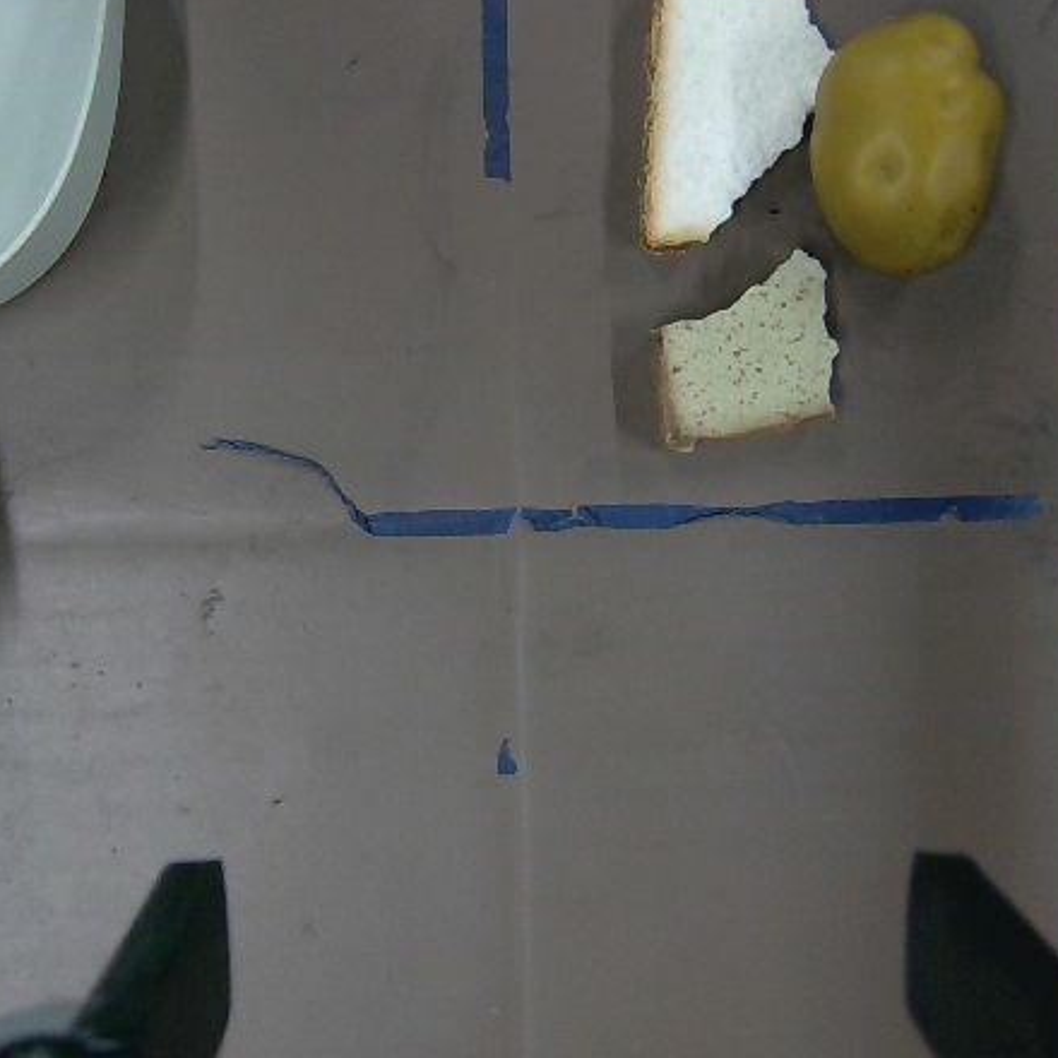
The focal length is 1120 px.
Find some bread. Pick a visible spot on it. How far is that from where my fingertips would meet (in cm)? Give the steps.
Where the fingertips would meet: pixel (563, 883), depth ≈ 16.0 cm
Bread: pixel (734, 54), depth ≈ 42.2 cm
Ahead = object depth - fingertip depth = 42.2 - 16.0 = 26.2 cm
Right of the fingertips ≈ 8.4 cm
Down from the fingertips ≈ -21.9 cm
Total distance = √(ahead² + right² + down²) = √(26.2² + 8.4² + (-21.9)²) = 35.2 cm
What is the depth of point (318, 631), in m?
0.444
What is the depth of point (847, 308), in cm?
44.4
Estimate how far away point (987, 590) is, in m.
0.449
